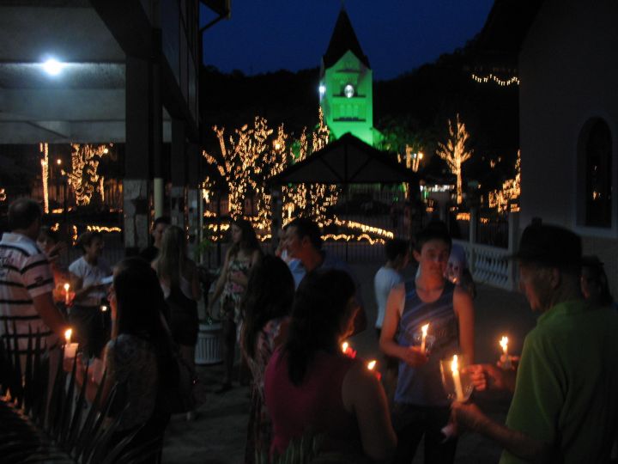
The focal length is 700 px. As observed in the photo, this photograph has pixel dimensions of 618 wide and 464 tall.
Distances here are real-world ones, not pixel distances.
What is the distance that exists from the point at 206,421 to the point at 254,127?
2375cm

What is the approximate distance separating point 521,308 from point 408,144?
220 ft

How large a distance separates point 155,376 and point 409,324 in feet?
5.12

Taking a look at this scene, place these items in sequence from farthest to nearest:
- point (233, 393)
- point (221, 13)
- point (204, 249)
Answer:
point (221, 13) > point (204, 249) > point (233, 393)

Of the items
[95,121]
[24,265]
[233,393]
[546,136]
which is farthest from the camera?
[95,121]

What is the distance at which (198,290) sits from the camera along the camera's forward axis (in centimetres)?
719

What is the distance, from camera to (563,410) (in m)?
2.33

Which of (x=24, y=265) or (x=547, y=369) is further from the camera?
(x=24, y=265)

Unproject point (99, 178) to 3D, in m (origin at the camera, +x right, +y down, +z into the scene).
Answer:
(-13.29, -3.41, 44.50)

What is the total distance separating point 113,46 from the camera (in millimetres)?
10203

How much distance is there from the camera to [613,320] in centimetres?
241

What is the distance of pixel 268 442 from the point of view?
3.59 m

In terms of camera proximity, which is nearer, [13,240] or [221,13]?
[13,240]

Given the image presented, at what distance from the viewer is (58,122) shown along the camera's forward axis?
1831 centimetres

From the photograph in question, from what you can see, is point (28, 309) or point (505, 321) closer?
point (28, 309)

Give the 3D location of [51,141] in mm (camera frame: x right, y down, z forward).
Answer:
(-7213, -2541, 19641)

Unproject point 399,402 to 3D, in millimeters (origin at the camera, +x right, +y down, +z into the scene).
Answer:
(555, 1045, 4293)

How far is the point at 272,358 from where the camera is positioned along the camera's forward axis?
2959mm

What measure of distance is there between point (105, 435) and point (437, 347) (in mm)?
2600

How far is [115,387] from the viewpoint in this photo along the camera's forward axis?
225 centimetres

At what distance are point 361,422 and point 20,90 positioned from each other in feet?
45.5

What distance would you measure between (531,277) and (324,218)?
2478cm

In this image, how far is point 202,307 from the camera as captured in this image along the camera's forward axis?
1389 cm
